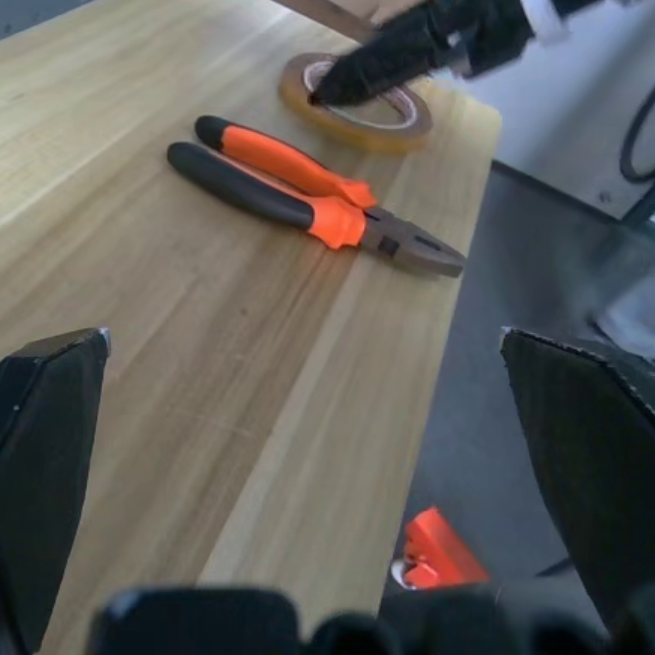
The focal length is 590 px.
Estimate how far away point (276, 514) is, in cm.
21.0
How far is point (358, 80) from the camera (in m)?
0.346
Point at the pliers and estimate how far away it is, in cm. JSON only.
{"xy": [305, 197], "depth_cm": 30.9}
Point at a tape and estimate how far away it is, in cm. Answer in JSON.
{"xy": [394, 123], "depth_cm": 41.3}
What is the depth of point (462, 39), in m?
0.299
